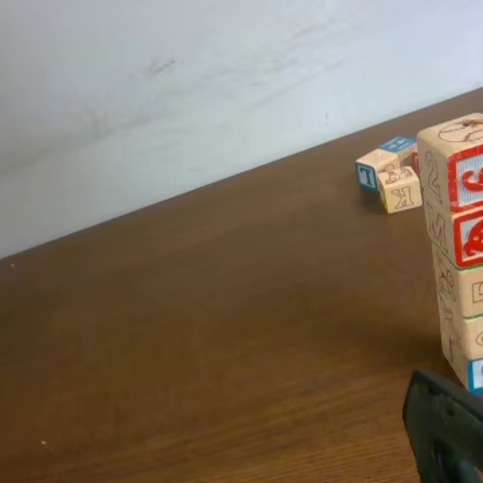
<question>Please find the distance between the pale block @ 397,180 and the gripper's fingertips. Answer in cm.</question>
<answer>36.3</answer>
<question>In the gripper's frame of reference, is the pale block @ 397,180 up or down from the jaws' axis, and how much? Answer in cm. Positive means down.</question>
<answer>5.1</answer>
